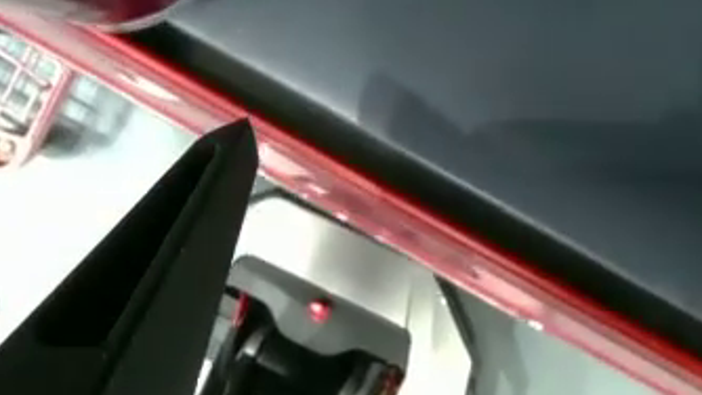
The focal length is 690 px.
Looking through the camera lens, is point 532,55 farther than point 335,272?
No

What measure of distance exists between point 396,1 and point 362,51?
0.049 feet

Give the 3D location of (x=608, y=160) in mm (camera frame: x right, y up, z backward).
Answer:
(63, 9, -163)

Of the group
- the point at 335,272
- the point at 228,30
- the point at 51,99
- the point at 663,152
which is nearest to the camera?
the point at 663,152

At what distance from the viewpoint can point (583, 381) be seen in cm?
99.7

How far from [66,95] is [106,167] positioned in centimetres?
12.8

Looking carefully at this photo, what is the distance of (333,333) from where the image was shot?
99.1 centimetres

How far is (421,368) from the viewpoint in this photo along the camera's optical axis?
0.986m

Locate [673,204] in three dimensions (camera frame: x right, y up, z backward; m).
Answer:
(0.079, -0.002, -0.161)

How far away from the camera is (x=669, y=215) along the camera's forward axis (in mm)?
161

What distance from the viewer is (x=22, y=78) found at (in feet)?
3.882

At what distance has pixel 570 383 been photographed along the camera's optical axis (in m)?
1.002

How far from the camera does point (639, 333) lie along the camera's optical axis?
0.171 meters

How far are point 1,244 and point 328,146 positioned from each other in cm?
121.6

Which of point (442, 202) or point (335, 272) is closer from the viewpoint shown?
point (442, 202)

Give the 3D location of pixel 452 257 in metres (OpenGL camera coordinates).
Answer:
(0.029, -0.017, -0.195)

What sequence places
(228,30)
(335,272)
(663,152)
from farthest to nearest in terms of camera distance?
(335,272), (228,30), (663,152)

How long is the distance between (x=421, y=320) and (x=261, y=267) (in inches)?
9.13

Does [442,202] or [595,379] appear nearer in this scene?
[442,202]

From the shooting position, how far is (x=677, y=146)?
0.159m

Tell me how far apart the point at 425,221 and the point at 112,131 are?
3.535ft

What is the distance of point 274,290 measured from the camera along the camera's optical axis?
3.251ft

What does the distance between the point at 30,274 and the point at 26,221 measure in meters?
0.092
